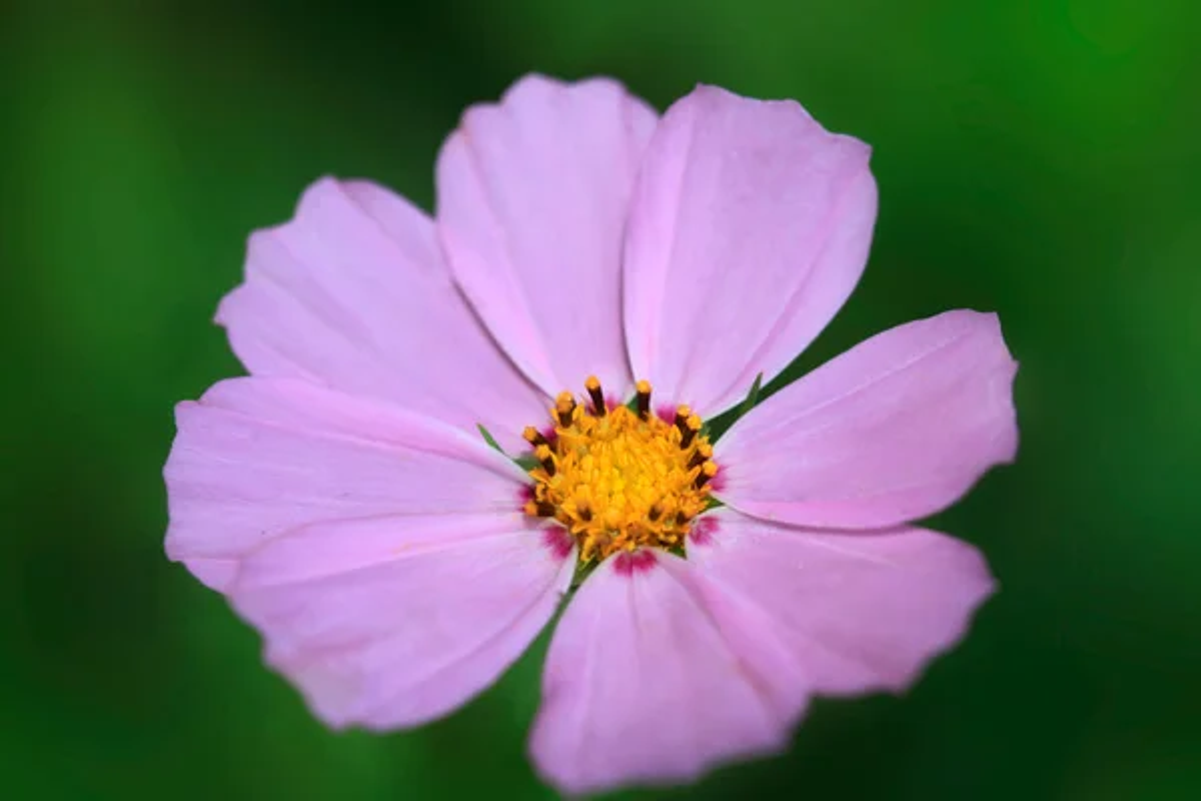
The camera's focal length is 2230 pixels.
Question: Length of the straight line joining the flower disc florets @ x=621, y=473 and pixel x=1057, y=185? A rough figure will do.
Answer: 6 cm

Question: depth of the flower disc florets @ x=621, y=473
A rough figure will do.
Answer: 18 cm

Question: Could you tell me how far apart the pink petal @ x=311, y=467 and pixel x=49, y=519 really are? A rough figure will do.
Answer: 6 cm

